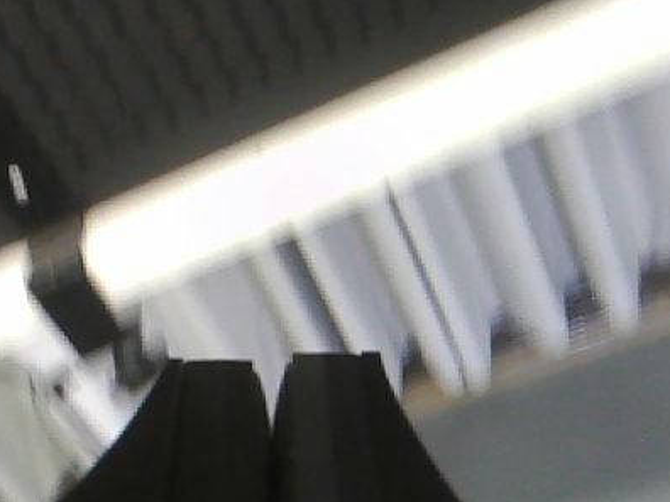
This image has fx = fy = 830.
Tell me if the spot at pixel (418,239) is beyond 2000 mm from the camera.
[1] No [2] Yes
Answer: 1
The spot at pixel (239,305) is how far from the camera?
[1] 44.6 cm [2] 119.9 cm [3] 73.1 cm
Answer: 2
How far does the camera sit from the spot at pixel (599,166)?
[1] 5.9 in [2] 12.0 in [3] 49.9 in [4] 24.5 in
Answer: 3
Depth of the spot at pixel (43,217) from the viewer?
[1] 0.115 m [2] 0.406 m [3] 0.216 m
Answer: 2
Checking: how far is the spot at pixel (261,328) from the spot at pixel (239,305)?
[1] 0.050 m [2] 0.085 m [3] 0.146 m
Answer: 2
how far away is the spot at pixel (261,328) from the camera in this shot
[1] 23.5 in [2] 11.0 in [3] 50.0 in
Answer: 3
